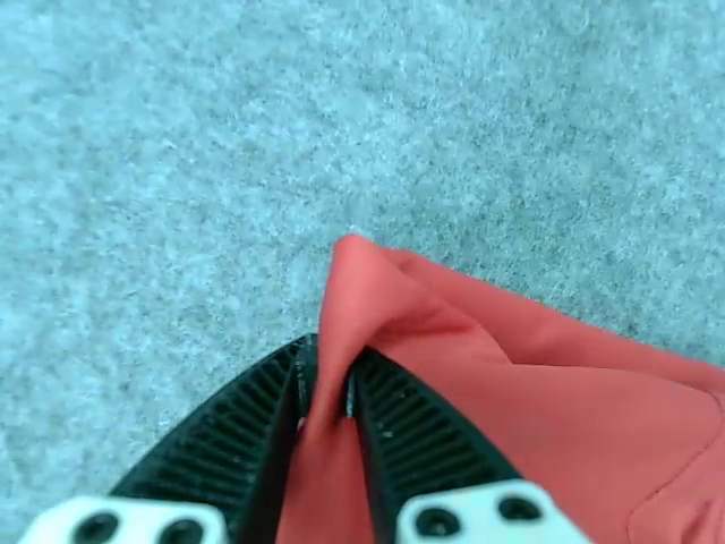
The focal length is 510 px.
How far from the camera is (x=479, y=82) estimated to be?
5.63 inches

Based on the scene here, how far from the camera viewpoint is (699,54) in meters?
0.153

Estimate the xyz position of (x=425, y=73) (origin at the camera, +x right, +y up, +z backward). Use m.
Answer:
(0.021, 0.052, -0.140)

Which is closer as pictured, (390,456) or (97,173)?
(390,456)

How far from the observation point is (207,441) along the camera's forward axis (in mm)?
92

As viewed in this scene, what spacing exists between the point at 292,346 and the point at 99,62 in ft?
0.272

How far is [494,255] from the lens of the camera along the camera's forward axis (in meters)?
0.151

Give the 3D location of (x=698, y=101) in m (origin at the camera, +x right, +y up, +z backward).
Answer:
(0.105, 0.050, -0.155)

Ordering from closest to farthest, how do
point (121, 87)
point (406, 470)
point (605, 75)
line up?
point (406, 470) < point (121, 87) < point (605, 75)

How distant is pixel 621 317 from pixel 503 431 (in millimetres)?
54

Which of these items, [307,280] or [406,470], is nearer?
[406,470]

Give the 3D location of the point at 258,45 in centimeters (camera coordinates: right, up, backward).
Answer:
(-2.3, 5.6, -13.1)

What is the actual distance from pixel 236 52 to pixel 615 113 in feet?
0.357

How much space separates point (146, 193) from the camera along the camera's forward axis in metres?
0.131

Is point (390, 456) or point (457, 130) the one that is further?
point (457, 130)

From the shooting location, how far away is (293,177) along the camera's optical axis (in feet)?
0.450

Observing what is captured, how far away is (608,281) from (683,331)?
32 mm

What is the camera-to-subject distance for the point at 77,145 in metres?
0.127

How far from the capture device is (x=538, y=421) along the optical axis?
5.74 inches

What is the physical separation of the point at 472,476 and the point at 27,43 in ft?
0.442

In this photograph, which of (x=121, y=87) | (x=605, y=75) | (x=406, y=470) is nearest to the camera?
(x=406, y=470)

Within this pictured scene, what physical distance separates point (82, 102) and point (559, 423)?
5.96 inches

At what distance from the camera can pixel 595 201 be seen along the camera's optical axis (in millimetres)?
154
